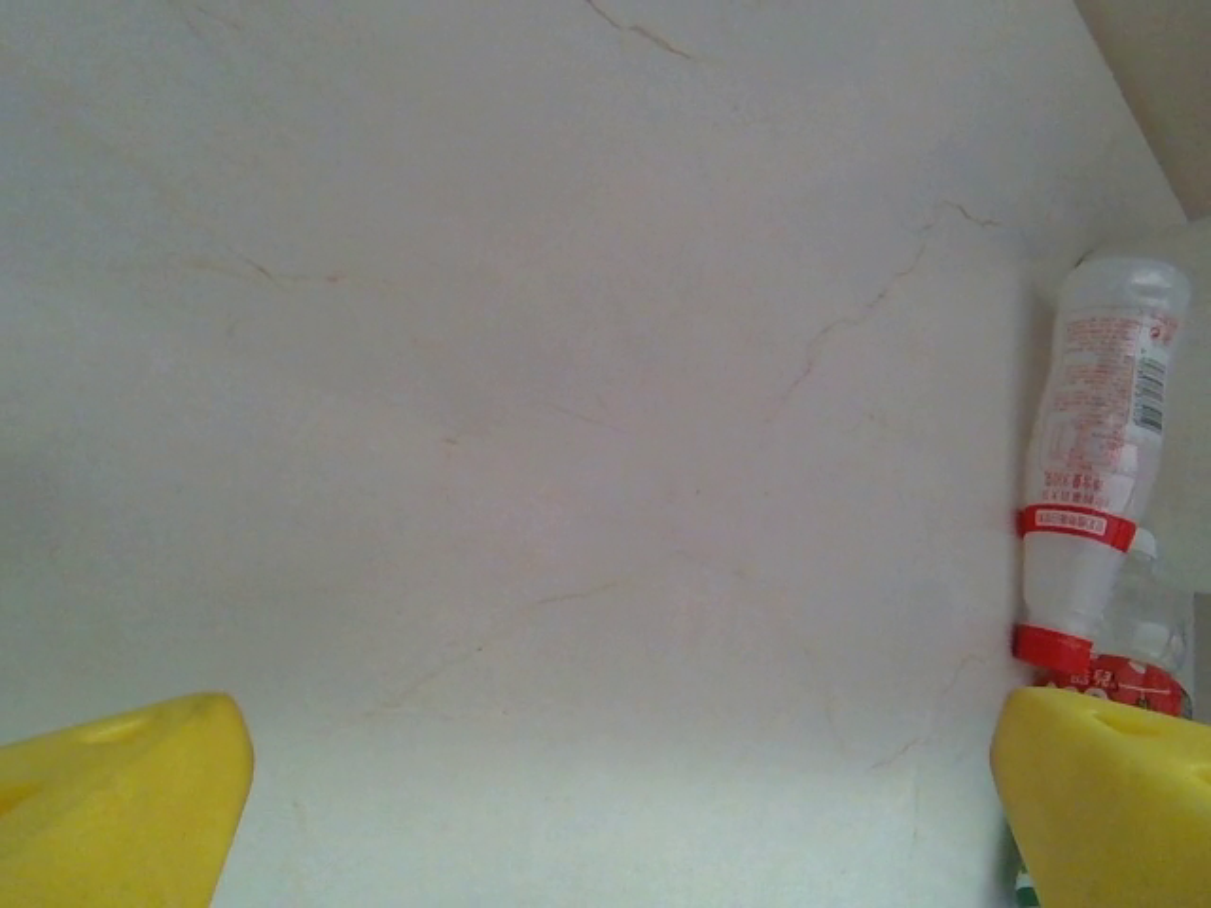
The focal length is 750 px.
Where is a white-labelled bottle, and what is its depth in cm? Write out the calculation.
Location: (1094, 439)
Edges: (1054, 668), (1130, 257)
Span in pixels = √((1130 − 1054)² + (668 − 257)²) = 418 px
Real span ≈ 20.2 cm
Depth = focal length × real span / span in pixels = 750 × 20.2 / 418 = 36.2 cm
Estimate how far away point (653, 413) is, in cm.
21.0
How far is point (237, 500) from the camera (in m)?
0.138
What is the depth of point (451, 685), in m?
0.164
